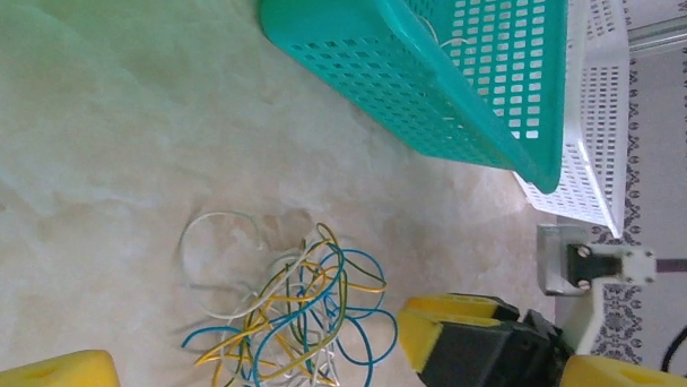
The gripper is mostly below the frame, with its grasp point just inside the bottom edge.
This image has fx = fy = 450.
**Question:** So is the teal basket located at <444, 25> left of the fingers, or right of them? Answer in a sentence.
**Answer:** To line up with the teal basket located at <444, 25>, the gripper must shift right.

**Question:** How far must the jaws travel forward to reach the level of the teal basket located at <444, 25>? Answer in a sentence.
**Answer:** The fingertips would draw level with the teal basket located at <444, 25> after a forward move of 0.375 meters.

